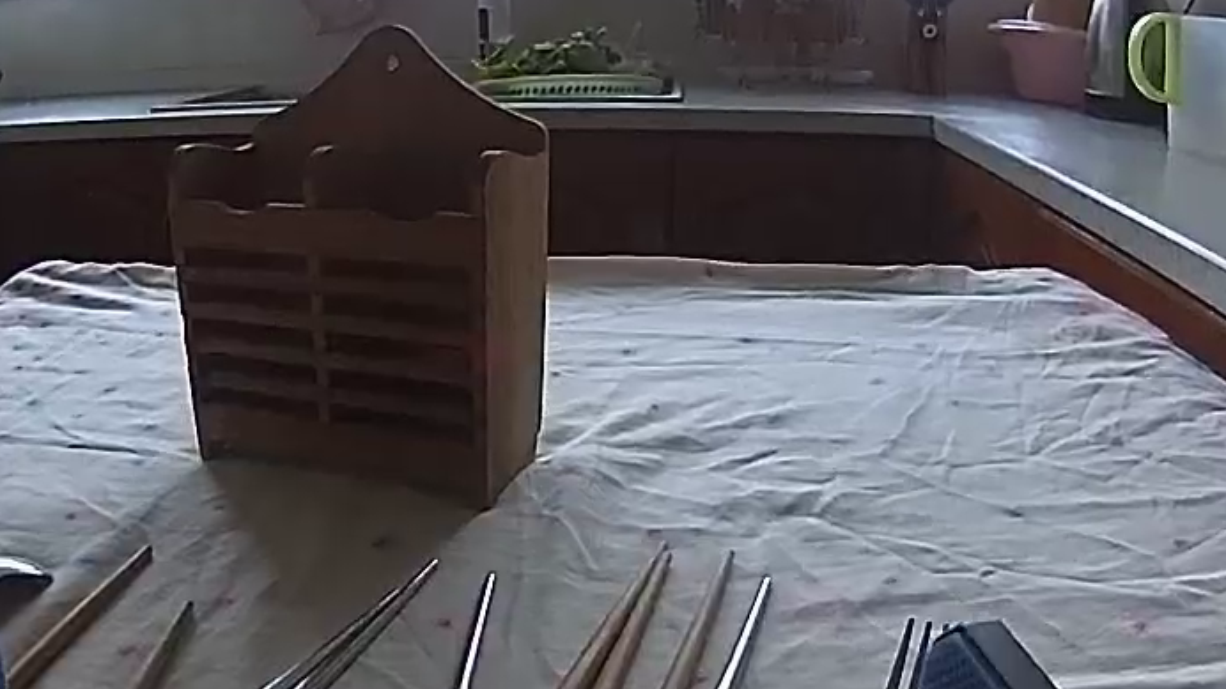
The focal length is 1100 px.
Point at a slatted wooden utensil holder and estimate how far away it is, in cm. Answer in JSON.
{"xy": [362, 252], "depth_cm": 42.2}
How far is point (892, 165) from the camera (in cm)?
137.8
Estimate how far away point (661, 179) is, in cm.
145.4
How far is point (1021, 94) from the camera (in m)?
1.640
